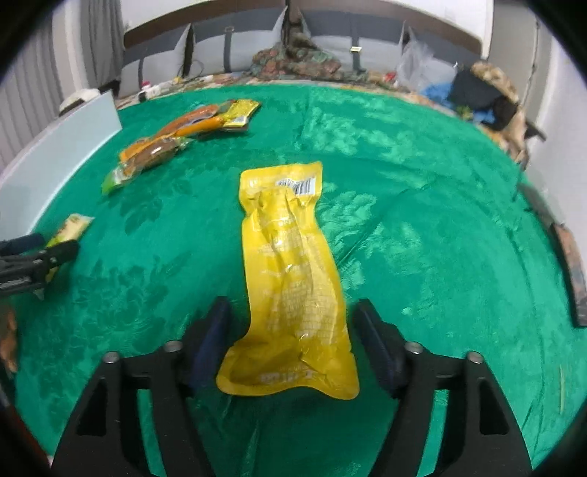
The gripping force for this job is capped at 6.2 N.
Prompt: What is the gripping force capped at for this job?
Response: 6.2 N

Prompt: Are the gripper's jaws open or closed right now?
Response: The gripper is open, with its two jaws spread apart.

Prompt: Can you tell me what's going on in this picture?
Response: A gripper's two dark jaws reach over a green cloth-covered table where a shiny yellow packet lies in the middle, with more items farther back and chairs beyond.

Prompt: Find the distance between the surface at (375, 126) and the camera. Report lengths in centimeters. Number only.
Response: 28.0

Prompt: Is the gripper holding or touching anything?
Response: It doesn't seem to be gripping anything, though the yellow packet lies just ahead, between its open jaws.

